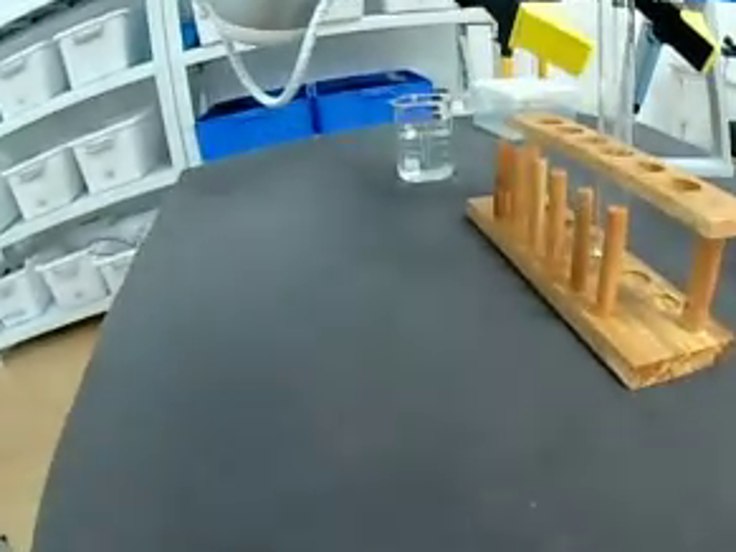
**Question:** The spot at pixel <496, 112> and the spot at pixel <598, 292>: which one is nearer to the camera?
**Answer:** spot at pixel <598, 292>

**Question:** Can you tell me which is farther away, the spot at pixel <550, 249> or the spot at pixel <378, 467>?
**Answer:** spot at pixel <550, 249>

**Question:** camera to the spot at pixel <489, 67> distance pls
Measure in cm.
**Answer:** 229.7

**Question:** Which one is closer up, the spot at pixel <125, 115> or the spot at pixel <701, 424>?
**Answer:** spot at pixel <701, 424>

